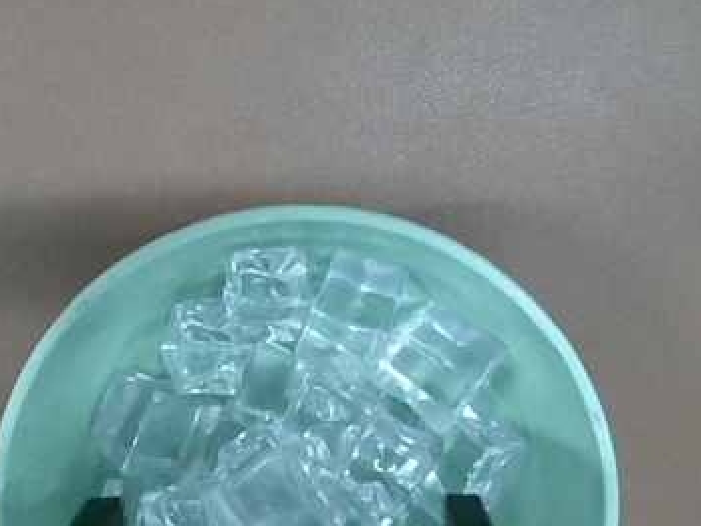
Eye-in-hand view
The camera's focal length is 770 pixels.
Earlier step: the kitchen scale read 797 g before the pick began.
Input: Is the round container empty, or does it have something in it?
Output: It has a pile of clear cubes in it.
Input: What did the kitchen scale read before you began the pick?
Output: The kitchen scale read 797 g.
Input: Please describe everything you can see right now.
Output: A round, pale green bowl holding a pile of clear, ice-like cubes sits on a plain brownish-grey surface. The bowl runs off the bottom of the view, where two dark tips, probably my gripper's, are also visible. The rest of the surface in view is bare.
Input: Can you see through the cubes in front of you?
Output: Yes, the cubes are see-through.
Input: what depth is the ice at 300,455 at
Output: 185 millimeters.
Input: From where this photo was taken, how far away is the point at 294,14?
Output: 199 millimeters.
